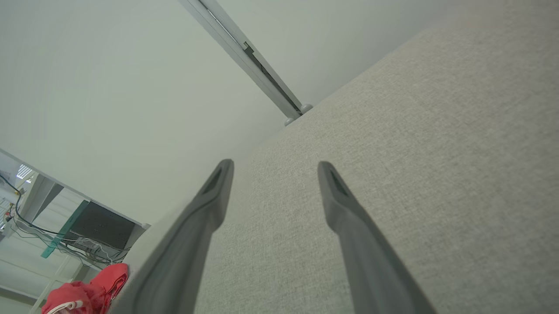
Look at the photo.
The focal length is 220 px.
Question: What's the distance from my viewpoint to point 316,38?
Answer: Somewhere near 57.7 cm.

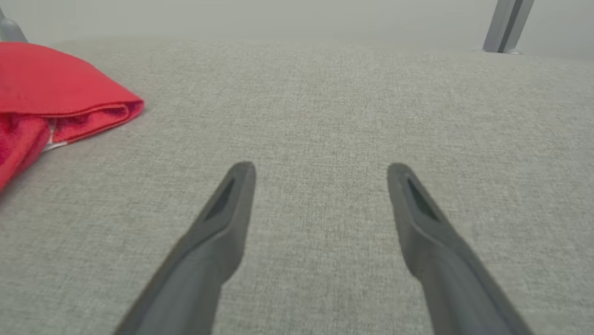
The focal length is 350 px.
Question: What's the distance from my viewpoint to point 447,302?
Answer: Somewhere near 6.7 cm.

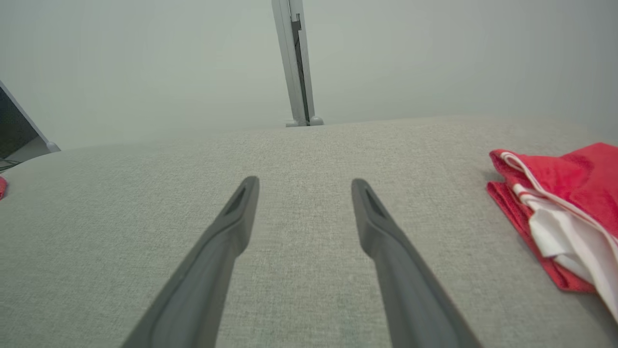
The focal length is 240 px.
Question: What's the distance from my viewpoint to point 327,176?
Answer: Somewhere near 26.1 cm.

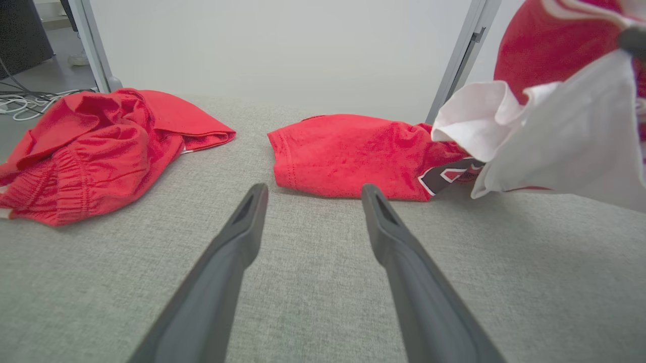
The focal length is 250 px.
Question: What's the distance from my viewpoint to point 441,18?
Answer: Somewhere near 56.1 cm.

